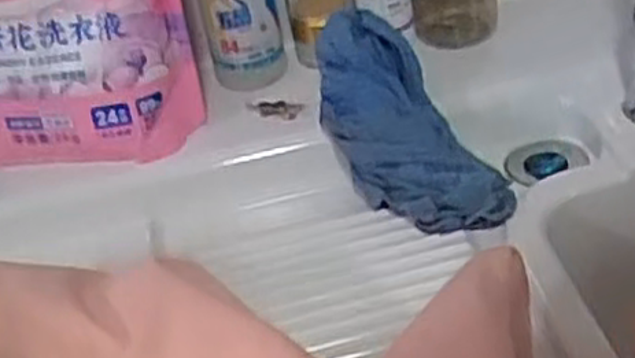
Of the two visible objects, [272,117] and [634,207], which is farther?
[272,117]

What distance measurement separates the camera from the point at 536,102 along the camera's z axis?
75.1 centimetres

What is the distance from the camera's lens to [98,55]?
0.691 m

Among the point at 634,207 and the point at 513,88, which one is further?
the point at 513,88

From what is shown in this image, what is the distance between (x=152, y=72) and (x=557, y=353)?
35.3 cm

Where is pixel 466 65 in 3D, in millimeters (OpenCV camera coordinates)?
(124, -94, 775)

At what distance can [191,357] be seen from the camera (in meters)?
0.522

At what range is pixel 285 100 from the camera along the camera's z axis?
2.525 ft

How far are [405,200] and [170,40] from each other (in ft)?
0.690

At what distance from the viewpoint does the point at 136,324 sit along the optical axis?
54.1 cm

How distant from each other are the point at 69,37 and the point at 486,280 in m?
0.361

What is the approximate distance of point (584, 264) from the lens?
0.686 meters

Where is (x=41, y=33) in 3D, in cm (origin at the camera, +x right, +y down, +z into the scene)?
(-19.5, -10.4, 69.6)

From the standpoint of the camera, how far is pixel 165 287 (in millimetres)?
557

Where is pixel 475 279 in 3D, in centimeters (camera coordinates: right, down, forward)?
(8.5, 5.4, 50.8)

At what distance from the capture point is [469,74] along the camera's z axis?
76.5cm

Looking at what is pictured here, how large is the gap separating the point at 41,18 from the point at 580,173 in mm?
403

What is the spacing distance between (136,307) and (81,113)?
8.42 inches

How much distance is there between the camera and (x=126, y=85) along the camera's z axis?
706mm

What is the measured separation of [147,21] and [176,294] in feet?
0.746
